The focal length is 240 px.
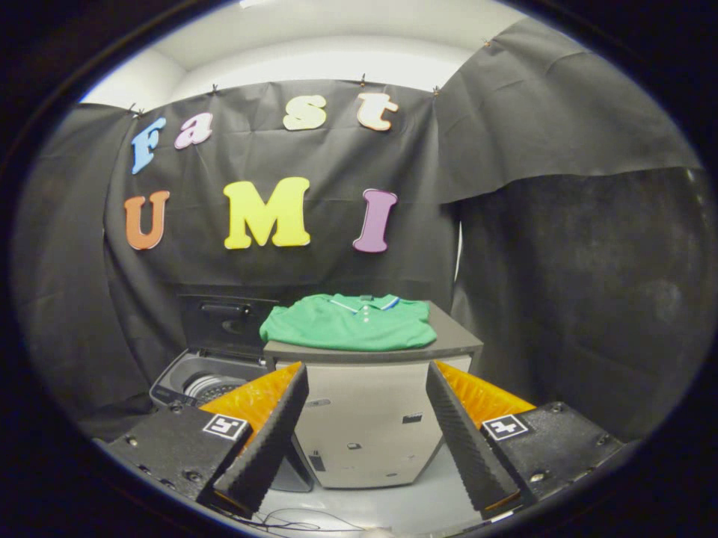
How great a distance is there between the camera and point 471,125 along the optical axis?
0.621m

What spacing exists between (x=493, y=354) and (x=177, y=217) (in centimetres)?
147.8

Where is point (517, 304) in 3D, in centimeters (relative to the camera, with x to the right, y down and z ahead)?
(48.9, 12.6, 62.0)

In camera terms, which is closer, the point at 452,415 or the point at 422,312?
the point at 452,415

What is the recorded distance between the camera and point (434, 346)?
1.233ft

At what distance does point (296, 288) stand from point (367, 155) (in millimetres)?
718

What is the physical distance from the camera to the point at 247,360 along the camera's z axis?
0.653 meters

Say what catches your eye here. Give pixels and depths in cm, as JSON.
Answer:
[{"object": "cabinet", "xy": [365, 418], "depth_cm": 39.0}, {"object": "green polo shirt", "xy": [350, 323], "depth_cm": 44.1}, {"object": "washing machine", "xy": [200, 381], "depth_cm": 61.0}]

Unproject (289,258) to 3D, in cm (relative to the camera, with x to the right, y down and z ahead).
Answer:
(-28.6, -4.8, 96.8)

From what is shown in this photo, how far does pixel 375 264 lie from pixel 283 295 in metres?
0.423

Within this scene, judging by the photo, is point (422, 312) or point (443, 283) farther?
point (443, 283)

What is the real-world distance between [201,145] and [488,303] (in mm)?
1457

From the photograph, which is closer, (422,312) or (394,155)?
(422,312)

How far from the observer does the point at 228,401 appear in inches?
3.38

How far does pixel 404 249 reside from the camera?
39.70 inches

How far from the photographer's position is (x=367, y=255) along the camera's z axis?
1.013 meters

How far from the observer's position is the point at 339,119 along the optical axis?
86.3cm

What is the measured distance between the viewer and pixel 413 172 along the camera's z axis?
0.956 meters
